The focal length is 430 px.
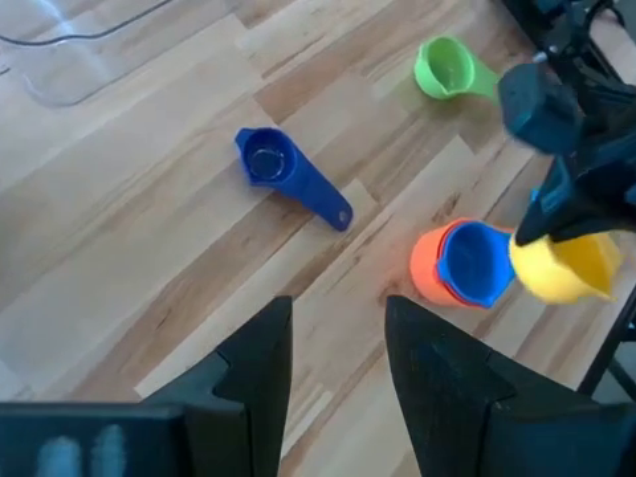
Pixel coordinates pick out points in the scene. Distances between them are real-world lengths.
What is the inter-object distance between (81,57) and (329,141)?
23.4 cm

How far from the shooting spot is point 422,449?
0.276ft

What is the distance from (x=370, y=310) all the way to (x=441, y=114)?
246mm

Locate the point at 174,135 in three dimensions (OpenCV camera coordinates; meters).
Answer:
(-0.128, -0.091, 0.378)

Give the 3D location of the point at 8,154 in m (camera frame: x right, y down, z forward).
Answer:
(-0.241, -0.066, 0.325)

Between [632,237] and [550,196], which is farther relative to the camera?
[632,237]

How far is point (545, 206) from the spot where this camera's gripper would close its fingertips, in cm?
23.5

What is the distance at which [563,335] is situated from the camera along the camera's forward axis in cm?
51.3

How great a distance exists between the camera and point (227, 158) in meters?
0.39

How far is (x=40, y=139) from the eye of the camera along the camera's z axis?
33.5 centimetres

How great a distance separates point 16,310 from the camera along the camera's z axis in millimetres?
309

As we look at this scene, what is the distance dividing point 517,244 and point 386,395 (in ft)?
0.63

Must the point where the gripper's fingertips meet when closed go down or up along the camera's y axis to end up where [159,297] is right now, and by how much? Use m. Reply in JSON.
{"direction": "down", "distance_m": 0.029}

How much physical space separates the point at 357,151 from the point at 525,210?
23.1 cm

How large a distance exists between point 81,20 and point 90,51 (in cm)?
2.9

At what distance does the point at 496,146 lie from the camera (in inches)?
20.69

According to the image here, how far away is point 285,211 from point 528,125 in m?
0.23

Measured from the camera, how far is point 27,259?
31.8cm

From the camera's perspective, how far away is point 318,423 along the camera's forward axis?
38.2cm

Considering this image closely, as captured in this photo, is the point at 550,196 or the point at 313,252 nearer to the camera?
the point at 550,196

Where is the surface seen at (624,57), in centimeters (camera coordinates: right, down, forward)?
(46.3, -27.3, 65.9)

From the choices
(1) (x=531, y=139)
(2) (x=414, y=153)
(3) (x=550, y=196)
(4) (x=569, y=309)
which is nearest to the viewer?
(1) (x=531, y=139)

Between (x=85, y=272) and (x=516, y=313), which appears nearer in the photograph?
(x=85, y=272)

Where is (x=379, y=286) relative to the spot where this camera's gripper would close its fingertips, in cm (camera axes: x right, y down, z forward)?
(5.4, 2.8, 32.1)

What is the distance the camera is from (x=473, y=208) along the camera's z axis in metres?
0.49

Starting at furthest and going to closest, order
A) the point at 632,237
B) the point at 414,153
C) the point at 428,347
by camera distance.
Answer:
the point at 632,237 → the point at 414,153 → the point at 428,347

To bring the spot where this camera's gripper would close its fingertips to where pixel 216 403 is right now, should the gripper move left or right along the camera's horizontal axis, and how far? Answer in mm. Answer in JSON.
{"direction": "left", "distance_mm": 20}
